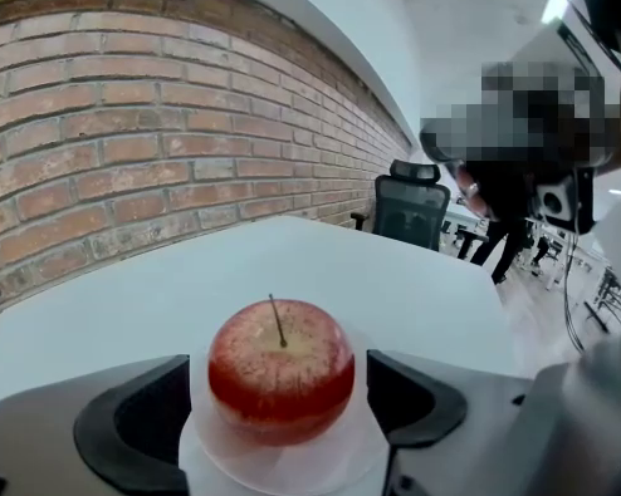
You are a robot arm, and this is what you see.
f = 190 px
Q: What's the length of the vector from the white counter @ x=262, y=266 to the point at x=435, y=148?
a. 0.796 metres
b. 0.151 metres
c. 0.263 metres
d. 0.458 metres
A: c
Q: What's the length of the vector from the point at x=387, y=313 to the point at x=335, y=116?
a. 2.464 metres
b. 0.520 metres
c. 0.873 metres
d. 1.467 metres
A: c
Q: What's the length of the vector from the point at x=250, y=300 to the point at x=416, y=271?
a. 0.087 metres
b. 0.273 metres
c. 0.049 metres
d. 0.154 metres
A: b
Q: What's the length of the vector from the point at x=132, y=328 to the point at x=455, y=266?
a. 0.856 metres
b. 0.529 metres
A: b
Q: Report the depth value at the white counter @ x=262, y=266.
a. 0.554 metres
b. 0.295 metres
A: b
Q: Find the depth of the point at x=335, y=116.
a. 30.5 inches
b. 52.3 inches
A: a
